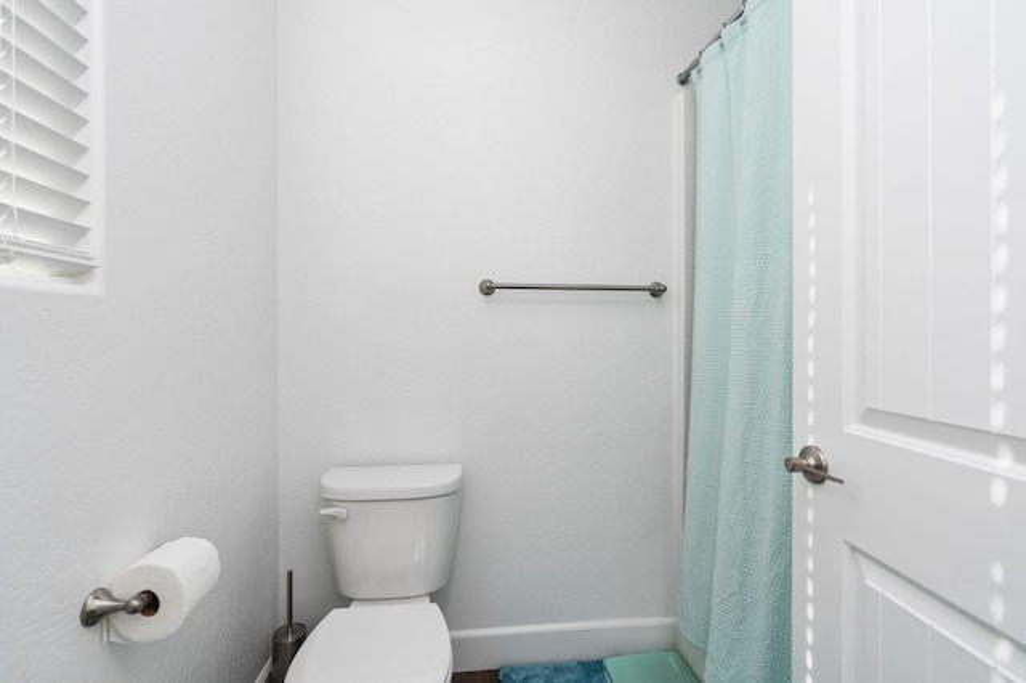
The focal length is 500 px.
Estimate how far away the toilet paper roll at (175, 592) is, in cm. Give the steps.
Edges: (108, 635), (220, 559)
Physical size ~ 20.9 cm
Size in the image = sqrt((220 - 108)**2 + (635 - 559)**2) = 135 px
Depth = focal length * physical size / size in the image = 500 * 20.9 / 135 = 77.4 cm
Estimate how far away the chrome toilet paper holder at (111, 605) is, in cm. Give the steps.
Edges: (79, 614), (159, 599)
Physical size ~ 12.2 cm
Size in the image = sqrt((159 - 79)**2 + (614 - 599)**2) = 81 px
Depth = focal length * physical size / size in the image = 500 * 12.2 / 81 = 75.3 cm
